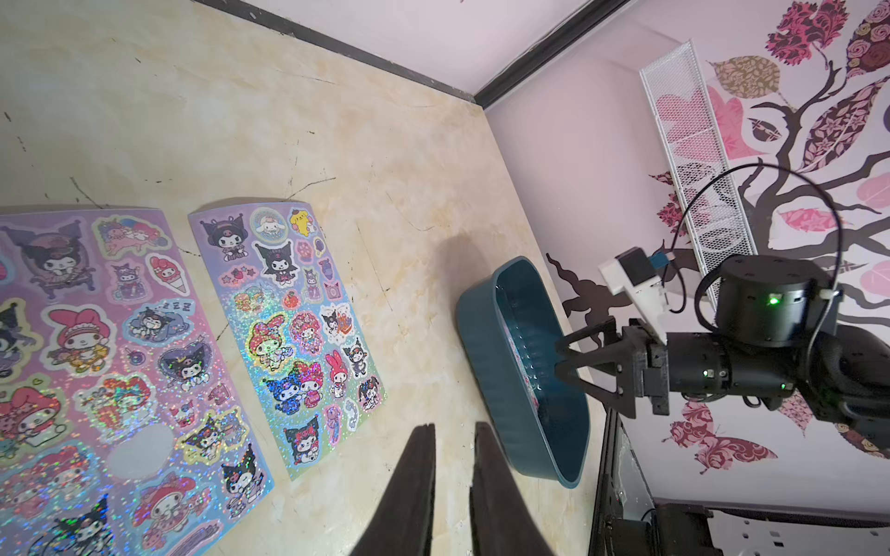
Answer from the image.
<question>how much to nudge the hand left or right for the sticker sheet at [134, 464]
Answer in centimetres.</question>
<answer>14.5 centimetres left.</answer>
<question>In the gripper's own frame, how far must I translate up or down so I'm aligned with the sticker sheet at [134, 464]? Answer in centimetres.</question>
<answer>5.3 centimetres down.</answer>
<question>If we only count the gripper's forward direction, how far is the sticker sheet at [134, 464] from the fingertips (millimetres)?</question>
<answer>27 millimetres.</answer>
